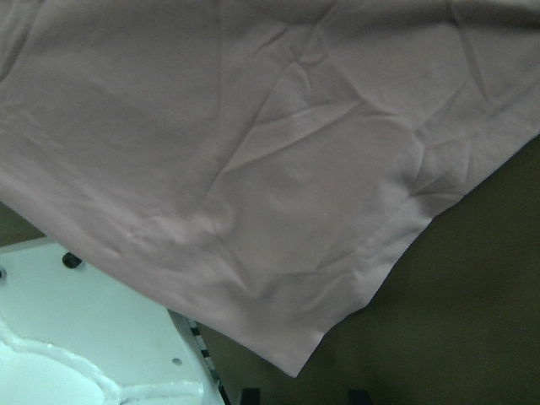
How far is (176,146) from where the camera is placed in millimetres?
202

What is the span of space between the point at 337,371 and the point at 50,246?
0.197 m

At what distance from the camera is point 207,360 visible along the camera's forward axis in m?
0.272

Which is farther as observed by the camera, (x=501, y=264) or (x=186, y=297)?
(x=186, y=297)

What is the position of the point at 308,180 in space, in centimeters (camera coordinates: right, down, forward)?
(1.9, -1.1, 20.0)

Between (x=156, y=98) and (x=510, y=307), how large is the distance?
0.219 meters

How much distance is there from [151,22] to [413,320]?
21.1 centimetres

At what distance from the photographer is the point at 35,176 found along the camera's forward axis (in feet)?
0.713

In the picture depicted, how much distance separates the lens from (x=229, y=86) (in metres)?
0.185

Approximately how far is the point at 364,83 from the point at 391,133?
0.027 m

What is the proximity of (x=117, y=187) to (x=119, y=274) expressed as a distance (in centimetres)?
5.3

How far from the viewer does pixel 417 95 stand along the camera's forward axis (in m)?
0.178

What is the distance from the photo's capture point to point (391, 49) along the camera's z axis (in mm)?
173

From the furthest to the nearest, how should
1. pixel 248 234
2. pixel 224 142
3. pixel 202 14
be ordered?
pixel 248 234 > pixel 224 142 > pixel 202 14

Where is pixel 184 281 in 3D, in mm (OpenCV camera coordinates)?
(-51, 48, 232)

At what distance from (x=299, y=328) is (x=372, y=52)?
0.161 m

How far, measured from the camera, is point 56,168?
0.217 meters

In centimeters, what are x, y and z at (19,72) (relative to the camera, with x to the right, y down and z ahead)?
(-12.5, -6.4, 19.3)

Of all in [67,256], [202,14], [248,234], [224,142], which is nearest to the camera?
[202,14]

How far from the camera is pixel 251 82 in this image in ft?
0.598

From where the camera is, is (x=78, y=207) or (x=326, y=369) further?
(x=326, y=369)

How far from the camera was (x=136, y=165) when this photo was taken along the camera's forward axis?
0.209m
